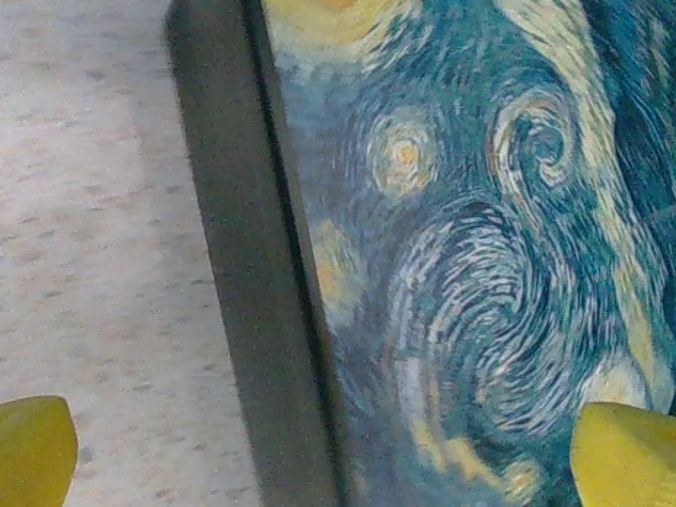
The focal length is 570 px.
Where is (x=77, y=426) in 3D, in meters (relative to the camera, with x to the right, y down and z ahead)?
(-0.084, 0.056, 0.183)

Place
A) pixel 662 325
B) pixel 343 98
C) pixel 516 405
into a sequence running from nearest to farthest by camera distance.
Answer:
pixel 343 98 < pixel 516 405 < pixel 662 325

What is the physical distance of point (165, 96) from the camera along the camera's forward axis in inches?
7.53

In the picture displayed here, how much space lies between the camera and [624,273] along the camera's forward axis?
0.173 m

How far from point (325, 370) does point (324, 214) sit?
35 mm

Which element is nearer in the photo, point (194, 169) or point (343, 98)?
point (343, 98)

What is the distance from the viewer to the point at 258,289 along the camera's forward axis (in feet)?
0.514

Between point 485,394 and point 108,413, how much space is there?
0.397ft

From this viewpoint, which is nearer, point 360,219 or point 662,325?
point 360,219

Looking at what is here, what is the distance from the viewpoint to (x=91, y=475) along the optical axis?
7.28 inches

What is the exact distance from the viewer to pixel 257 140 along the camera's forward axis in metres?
0.132

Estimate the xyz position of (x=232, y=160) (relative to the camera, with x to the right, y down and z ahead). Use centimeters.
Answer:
(-2.9, -2.5, 15.2)

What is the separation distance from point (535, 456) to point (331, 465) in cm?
6.0

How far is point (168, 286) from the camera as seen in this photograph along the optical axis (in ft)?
0.637

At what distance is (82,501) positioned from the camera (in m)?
0.184

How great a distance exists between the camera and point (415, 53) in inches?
5.41

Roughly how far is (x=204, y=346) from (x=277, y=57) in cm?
11.4

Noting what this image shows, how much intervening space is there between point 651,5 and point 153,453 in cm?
21.8

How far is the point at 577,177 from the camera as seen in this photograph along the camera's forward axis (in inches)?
6.41

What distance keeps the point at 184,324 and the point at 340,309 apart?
0.287 ft

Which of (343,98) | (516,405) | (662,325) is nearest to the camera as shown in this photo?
(343,98)

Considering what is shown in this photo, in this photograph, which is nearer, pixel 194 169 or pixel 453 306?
pixel 453 306

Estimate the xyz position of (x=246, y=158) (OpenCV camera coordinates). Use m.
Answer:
(-0.023, -0.024, 0.142)
